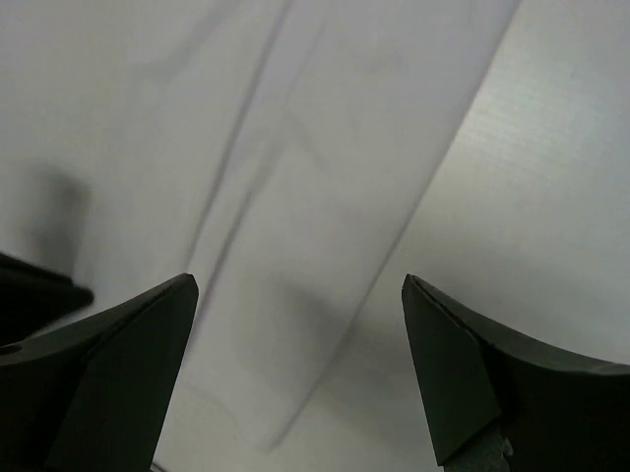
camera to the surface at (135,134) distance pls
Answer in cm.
Roughly 28.3 centimetres.
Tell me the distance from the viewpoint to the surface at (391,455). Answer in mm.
The camera is 246 millimetres from the surface at (391,455).
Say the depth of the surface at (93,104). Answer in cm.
The camera is 29.3 centimetres from the surface at (93,104).
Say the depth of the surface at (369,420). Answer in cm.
Close to 24.8 centimetres.
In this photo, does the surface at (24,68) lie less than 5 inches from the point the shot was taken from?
no
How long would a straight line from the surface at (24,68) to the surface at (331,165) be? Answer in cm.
27.7 centimetres
